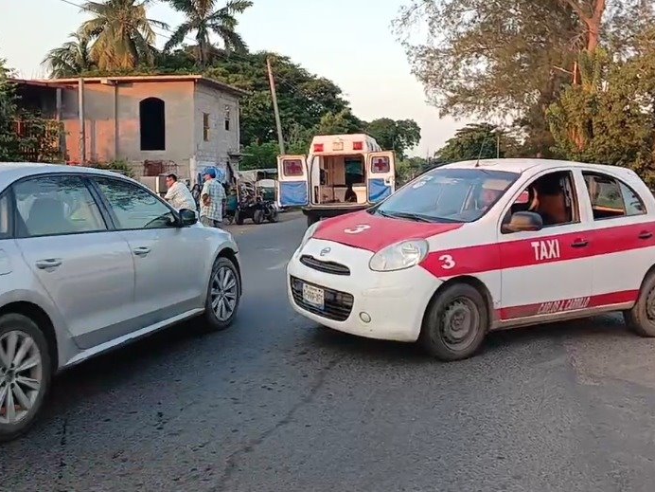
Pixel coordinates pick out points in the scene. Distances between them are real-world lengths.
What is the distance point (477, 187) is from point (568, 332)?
1837mm

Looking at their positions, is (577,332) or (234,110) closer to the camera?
(577,332)

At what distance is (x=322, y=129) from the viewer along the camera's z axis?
52.2 metres

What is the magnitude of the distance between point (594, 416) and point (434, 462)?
1.45 m

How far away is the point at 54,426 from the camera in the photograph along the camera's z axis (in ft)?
16.1

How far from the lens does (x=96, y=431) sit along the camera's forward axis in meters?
4.80

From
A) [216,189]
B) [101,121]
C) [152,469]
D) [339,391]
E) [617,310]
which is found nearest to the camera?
[152,469]

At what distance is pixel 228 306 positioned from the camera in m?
7.73

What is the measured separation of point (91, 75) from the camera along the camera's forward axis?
1605 inches

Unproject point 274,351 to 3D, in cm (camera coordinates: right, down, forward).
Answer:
(-47, 92, 682)

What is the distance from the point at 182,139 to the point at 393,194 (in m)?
25.9

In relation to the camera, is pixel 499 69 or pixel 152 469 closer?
pixel 152 469

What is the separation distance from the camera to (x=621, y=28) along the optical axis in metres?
36.0

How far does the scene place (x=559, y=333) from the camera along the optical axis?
773 cm

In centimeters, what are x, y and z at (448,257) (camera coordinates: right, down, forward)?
(97, 9, 626)

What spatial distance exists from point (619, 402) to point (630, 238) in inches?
92.9

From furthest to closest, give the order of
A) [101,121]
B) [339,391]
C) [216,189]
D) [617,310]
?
[101,121]
[216,189]
[617,310]
[339,391]

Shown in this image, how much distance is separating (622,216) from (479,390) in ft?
9.35

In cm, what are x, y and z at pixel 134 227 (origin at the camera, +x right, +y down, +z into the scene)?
(-153, -14, 620)

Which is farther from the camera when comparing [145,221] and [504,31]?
[504,31]

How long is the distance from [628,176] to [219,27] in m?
43.1

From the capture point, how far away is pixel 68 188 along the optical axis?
5.70 m

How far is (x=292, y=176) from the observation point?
68.4 ft
